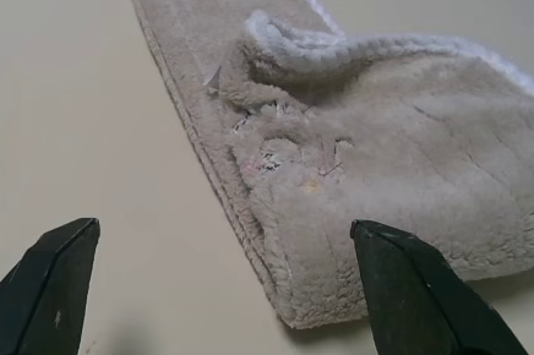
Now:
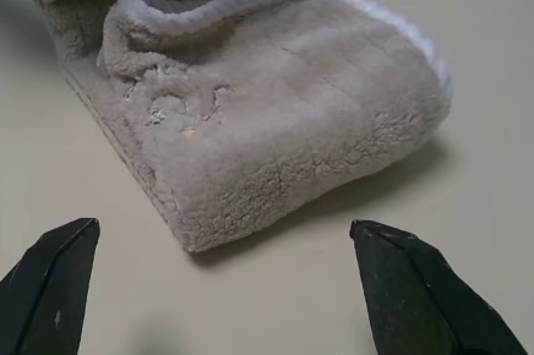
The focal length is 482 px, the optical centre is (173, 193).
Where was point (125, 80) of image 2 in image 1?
[237, 109]
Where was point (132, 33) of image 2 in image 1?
[257, 61]
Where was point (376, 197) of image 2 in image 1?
[500, 298]
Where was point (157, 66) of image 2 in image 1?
[276, 103]
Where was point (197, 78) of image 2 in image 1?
[319, 126]
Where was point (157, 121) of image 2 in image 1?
[270, 167]
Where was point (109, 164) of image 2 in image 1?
[203, 199]
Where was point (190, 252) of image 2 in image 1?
[289, 327]
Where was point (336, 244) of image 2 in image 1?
hidden
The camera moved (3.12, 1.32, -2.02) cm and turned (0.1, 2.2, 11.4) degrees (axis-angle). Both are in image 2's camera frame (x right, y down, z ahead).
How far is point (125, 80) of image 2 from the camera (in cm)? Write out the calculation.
Same point in image 1: (237, 109)
Lens distortion: small
Corrected for the turn = (237, 109) rotated by (-0.1, -2.2, -11.4) degrees = (201, 101)
Shift in x = 201 - 125 = 76 px
Pixels from centre = 201 - 173 = 28 px
Depth = (focal length × move right - pixels from centre × move ahead) / shift = (482 × 3.12 - 28 × (-2.02)) / 76 = (1503.84 - (-56.56)) / 76 = 1560.4 / 76 = 20.5 cm
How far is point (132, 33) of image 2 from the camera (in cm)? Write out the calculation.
Same point in image 1: (257, 61)
Lens distortion: small
Corrected for the turn = (257, 61) rotated by (-0.1, -2.2, -11.4) degrees = (211, 50)
Shift in x = 211 - 132 = 79 px
Pixels from centre = 211 - 173 = 38 px
Depth = (focal length × move right - pixels from centre × move ahead) / shift = (482 × 3.12 - 38 × (-2.02)) / 79 = (1503.84 - (-76.76)) / 79 = 1580.6 / 79 = 20.0 cm
